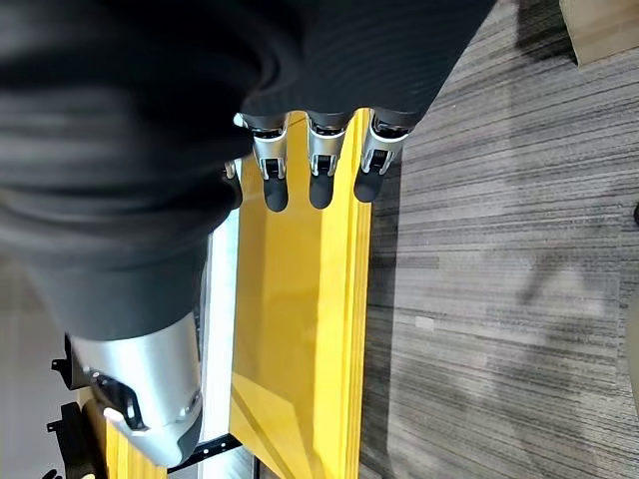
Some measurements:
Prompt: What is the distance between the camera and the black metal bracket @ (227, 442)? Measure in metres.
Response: About 0.871 metres.

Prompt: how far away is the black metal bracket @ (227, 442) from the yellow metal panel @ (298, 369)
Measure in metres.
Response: About 0.416 metres.

